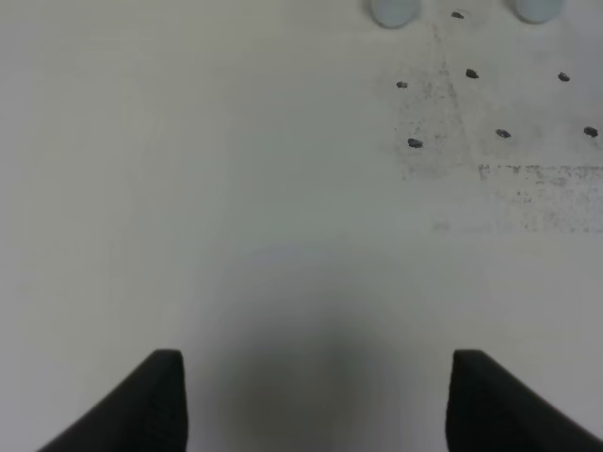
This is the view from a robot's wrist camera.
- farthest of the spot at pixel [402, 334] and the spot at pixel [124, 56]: the spot at pixel [124, 56]
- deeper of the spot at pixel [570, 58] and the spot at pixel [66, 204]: the spot at pixel [570, 58]
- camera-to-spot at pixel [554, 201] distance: 416 mm
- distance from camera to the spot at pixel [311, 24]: 506 mm
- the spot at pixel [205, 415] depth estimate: 328 mm
